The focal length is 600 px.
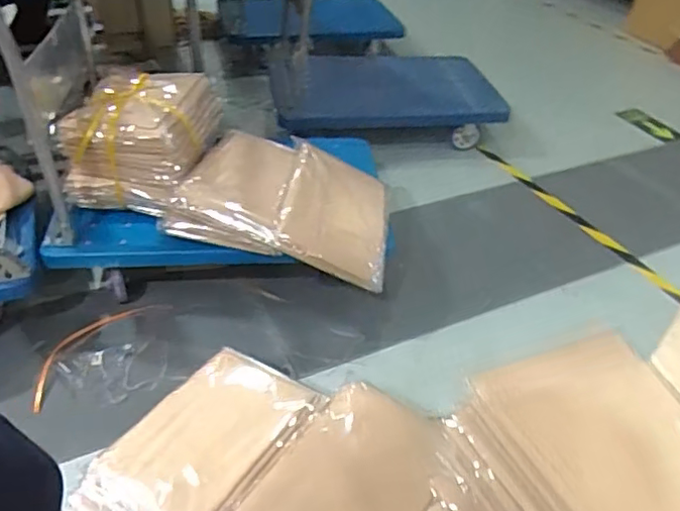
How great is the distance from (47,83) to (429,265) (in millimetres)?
1094

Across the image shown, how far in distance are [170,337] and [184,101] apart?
0.603 metres

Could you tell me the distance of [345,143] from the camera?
1.841 m

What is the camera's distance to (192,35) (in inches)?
106.99

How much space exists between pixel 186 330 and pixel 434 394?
63.9 cm

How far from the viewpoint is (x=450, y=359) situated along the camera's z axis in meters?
1.474

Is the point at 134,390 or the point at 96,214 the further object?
the point at 96,214

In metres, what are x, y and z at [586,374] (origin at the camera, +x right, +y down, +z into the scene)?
(0.316, 0.153, 0.763)

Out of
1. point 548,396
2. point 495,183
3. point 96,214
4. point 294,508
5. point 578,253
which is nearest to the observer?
point 548,396

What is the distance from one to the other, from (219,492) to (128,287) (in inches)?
26.77

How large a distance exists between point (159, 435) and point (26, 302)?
0.603m

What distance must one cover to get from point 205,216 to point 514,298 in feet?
2.793

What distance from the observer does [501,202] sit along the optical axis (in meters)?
2.020

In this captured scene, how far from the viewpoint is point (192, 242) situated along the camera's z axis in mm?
1420

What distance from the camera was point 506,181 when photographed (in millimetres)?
2116

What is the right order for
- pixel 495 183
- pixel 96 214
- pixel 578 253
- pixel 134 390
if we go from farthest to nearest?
pixel 495 183 → pixel 578 253 → pixel 96 214 → pixel 134 390

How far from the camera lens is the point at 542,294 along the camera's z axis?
1.634 m

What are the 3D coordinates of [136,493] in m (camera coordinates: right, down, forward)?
(-0.354, 0.414, 1.020)

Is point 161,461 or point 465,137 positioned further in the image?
point 465,137

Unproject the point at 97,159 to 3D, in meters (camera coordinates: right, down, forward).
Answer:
(-0.567, -0.224, 1.397)

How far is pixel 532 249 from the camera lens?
5.902 feet

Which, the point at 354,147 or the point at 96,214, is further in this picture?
the point at 354,147

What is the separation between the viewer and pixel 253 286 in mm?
1607
